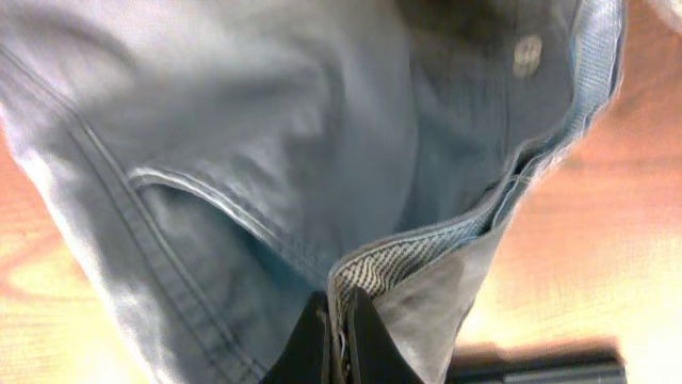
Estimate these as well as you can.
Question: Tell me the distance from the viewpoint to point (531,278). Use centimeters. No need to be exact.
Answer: 30 cm

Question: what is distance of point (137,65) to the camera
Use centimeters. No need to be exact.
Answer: 25 cm

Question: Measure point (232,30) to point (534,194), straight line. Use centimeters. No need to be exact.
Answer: 26 cm

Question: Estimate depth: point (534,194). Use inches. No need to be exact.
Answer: 11 in

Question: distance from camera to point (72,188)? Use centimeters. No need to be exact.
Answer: 27 cm

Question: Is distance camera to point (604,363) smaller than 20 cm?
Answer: nope

